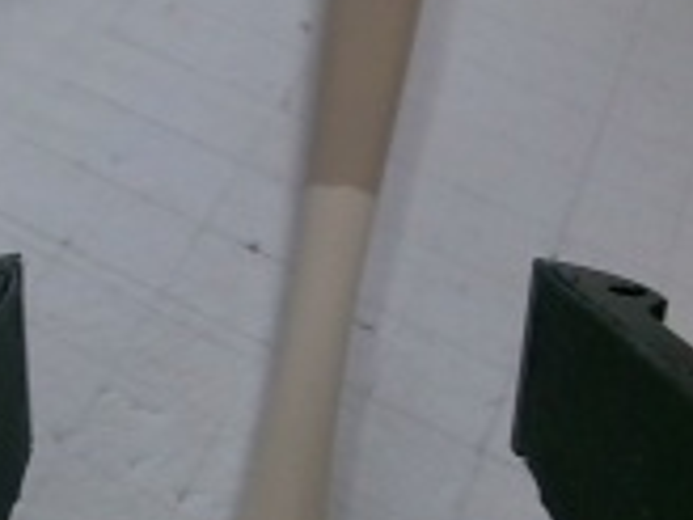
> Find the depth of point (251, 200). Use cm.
About 20.8 centimeters.
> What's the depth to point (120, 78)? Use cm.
That's 21.9 centimeters.
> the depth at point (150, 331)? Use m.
Approximately 0.185 meters.
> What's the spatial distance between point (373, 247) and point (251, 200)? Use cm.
Estimated: 2.9 centimeters.
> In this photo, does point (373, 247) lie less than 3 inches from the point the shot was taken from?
Nope.
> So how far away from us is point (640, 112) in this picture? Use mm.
About 246 millimeters.
